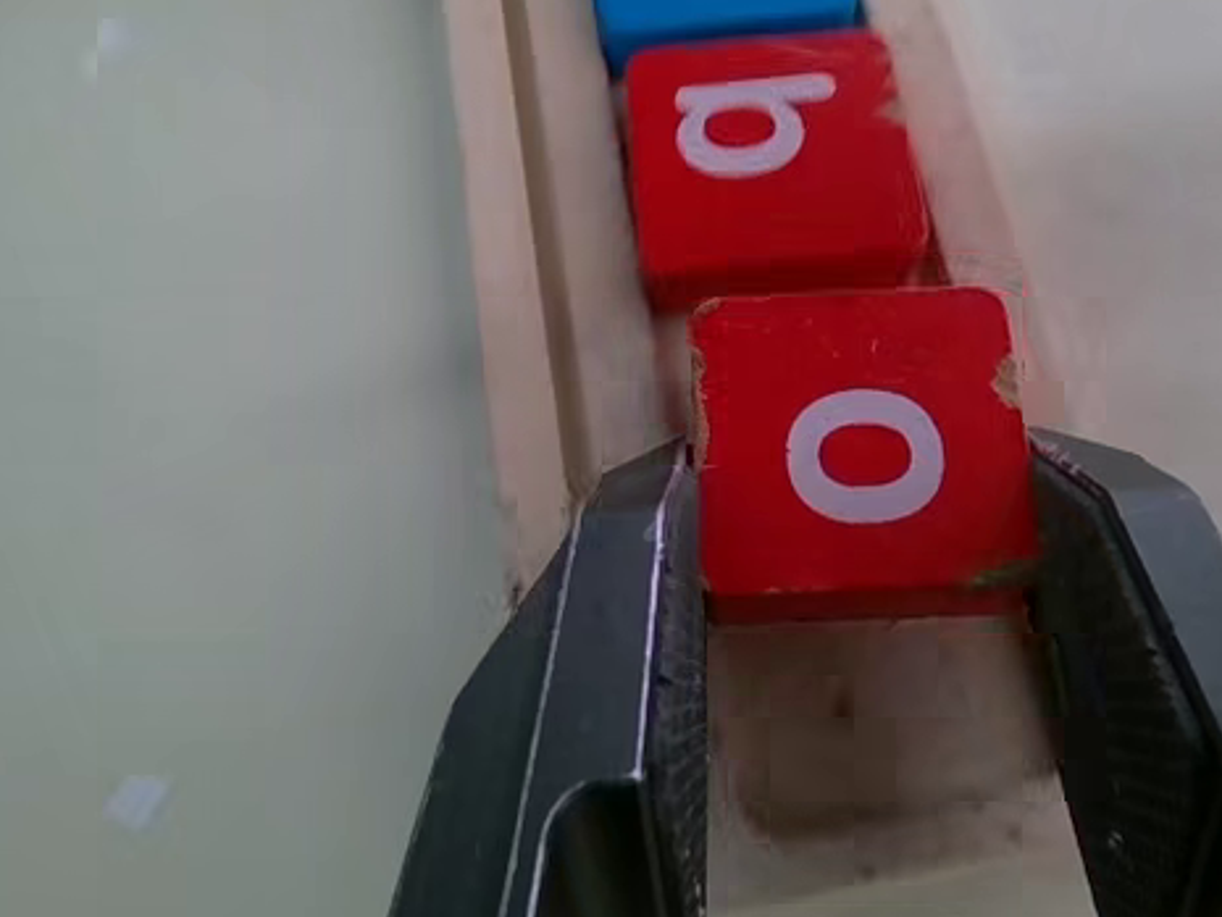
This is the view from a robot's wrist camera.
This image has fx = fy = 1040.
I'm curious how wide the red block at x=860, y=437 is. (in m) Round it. 0.03 m.
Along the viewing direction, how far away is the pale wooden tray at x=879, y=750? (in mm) 99 mm.
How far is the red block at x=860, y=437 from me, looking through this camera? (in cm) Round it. 10 cm.
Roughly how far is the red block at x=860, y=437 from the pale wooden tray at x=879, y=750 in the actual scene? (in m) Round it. 0.03 m.
